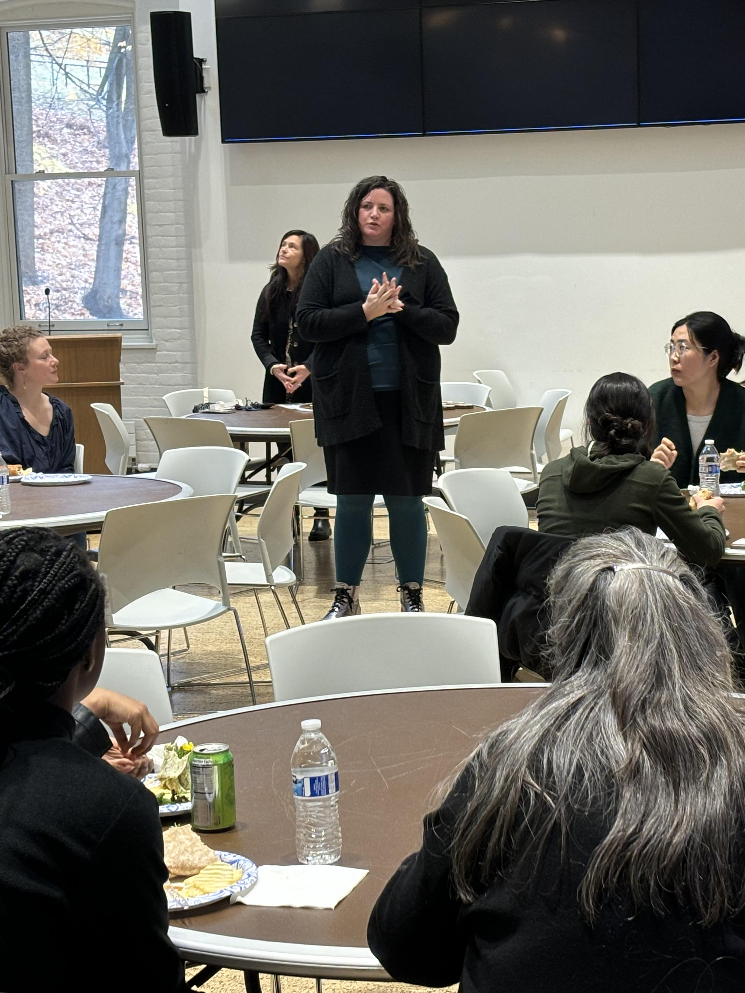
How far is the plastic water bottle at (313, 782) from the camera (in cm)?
202.0
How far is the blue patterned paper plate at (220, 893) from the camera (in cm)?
186.3
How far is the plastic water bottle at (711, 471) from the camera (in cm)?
463.7
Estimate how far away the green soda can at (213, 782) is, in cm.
209.2
